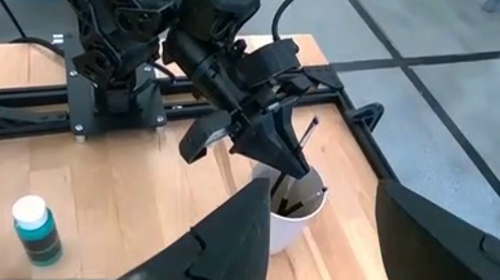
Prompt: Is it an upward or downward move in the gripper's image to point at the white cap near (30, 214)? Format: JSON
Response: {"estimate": "down"}

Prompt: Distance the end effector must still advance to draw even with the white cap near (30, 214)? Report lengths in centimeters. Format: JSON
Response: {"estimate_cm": 24.5}

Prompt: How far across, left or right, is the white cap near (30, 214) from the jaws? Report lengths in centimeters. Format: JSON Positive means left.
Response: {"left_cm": 25.7}

